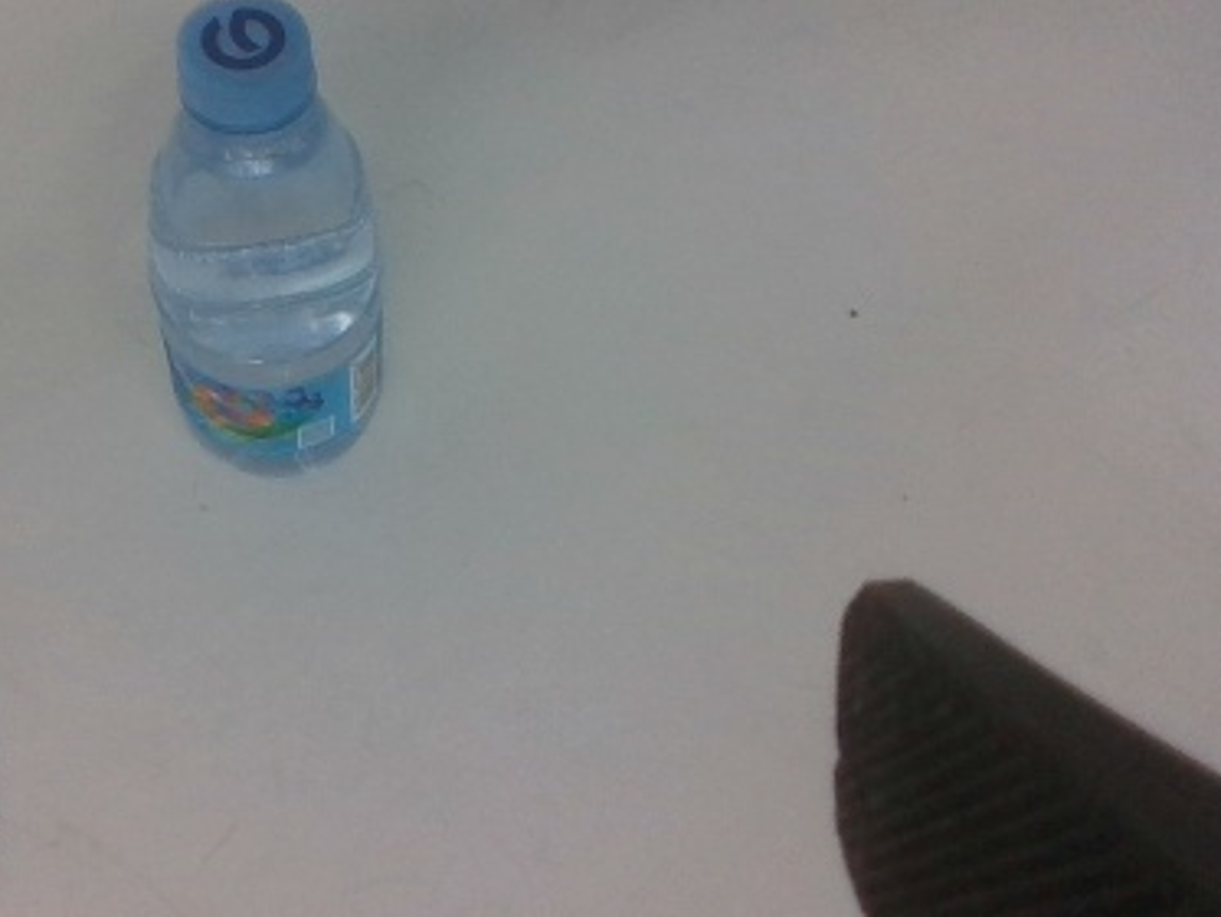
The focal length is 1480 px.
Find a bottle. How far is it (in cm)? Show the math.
Pixel: (260, 227)
Endpoints: (152, 241), (371, 227)
Size in the image = √((371 − 152)² + (241 − 227)²) = 219 px
Actual size ≈ 5.8 cm
Distance from the camera = focal length × actual size / size in the image = 1480 × 5.8 / 219 = 39.2 cm
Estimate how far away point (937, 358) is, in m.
0.485
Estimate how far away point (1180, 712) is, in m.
0.415
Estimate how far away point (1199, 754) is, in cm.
40.9
